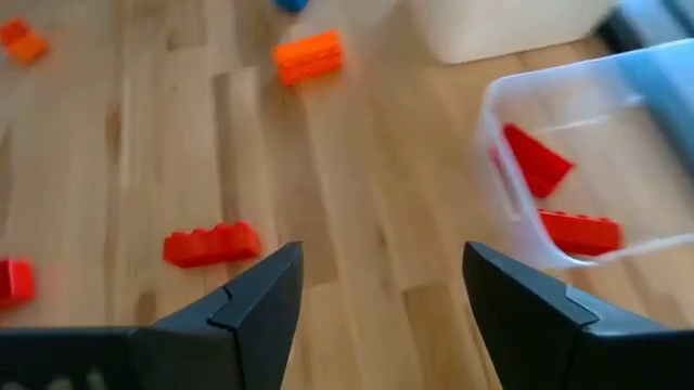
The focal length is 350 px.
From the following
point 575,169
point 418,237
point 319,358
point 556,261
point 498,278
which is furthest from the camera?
point 575,169

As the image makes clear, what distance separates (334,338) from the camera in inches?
10.39

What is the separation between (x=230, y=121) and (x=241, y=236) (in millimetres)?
128

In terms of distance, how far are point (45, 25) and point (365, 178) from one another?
397 millimetres

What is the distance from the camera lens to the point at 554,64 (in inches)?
14.15

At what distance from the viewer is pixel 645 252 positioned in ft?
0.94

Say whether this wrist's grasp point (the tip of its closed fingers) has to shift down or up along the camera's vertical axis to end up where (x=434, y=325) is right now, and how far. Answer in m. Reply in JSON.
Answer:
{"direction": "down", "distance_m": 0.080}

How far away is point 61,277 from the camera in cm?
28.1

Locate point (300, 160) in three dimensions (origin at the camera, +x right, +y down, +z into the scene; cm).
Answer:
(-4.8, -3.2, 31.9)

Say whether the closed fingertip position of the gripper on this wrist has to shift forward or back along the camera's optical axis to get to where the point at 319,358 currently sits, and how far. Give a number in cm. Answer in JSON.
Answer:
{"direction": "forward", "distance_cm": 15.0}

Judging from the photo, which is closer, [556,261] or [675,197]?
[556,261]

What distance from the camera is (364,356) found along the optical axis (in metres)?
0.26

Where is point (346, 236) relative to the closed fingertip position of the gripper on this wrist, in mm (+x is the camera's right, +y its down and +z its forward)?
(-17, 15, 184)

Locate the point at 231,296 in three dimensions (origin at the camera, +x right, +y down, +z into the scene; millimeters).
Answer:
(-24, 20, 70)

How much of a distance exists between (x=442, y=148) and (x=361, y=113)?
84mm

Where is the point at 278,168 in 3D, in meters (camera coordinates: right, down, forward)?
(-0.068, -0.025, 0.317)

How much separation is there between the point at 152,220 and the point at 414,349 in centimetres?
24.0

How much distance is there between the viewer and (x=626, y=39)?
0.36 meters

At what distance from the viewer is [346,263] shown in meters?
0.28

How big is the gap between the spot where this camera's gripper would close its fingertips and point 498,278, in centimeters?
3.5

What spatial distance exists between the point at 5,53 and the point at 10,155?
0.13 metres

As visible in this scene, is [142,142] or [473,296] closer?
[473,296]

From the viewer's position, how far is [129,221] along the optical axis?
0.979 ft

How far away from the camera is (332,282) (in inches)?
10.99

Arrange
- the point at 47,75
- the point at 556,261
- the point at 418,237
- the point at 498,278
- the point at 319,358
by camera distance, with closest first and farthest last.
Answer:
the point at 498,278 → the point at 556,261 → the point at 319,358 → the point at 418,237 → the point at 47,75

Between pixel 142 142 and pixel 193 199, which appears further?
pixel 142 142

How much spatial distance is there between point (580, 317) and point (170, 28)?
44.9cm
